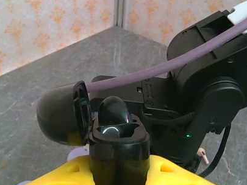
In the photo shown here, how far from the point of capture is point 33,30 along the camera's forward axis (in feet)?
2.19

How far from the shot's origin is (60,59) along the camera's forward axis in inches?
27.40

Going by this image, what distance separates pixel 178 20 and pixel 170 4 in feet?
0.19

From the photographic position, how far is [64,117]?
0.07 meters

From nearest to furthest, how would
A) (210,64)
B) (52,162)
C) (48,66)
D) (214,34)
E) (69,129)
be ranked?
(69,129)
(210,64)
(214,34)
(52,162)
(48,66)

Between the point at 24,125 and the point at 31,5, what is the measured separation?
33.7 cm

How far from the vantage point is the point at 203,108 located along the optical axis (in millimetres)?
185

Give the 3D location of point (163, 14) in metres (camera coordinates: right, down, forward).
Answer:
(0.138, -0.269, 0.814)

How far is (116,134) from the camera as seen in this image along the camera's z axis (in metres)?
0.08

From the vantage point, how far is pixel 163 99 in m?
0.22

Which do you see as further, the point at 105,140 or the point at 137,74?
the point at 137,74

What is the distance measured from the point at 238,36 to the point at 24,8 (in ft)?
1.93

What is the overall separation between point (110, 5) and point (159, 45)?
0.25 meters

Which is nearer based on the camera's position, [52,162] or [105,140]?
[105,140]

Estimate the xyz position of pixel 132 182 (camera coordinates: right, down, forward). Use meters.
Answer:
(0.003, 0.028, 0.076)

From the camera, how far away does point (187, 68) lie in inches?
7.58

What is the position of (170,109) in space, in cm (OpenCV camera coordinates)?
(4.1, 1.4, 21.2)

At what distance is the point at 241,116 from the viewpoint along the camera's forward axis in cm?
55.8

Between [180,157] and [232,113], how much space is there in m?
0.08

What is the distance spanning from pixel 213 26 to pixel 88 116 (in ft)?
0.55

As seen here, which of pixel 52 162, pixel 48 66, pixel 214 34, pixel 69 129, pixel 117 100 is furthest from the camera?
pixel 48 66

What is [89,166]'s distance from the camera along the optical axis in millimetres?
79

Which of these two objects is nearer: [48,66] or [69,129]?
[69,129]
